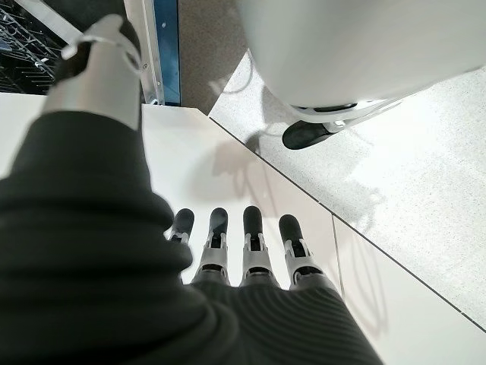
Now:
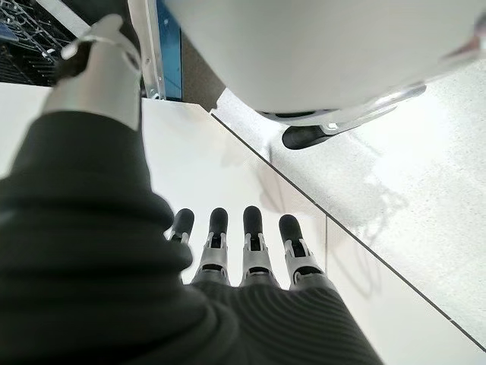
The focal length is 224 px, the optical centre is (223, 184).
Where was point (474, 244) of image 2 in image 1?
[479, 235]
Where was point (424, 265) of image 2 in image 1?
[431, 258]
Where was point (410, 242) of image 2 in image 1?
[416, 237]
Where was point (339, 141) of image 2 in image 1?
[340, 138]
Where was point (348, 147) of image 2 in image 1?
[348, 145]
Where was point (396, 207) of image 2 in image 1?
[400, 202]
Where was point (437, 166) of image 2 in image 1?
[438, 159]
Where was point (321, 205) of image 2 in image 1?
[325, 204]
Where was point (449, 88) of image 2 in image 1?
[445, 82]
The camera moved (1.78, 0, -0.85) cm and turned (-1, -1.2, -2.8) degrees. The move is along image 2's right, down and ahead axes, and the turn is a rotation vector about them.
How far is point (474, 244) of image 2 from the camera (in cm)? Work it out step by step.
Match in image 1: (479, 235)
Lens distortion: too large to triangulate
Depth by eye ≈ 48.6 cm
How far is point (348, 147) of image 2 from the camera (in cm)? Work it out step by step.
Match in image 1: (348, 145)
Lens distortion: small
Corrected for the turn = (348, 145) rotated by (1, 1.2, 2.8) degrees = (357, 147)
Disparity in x = 357 - 348 = 9 px, too small to triangulate
Depth by eye ≈ 57.2 cm
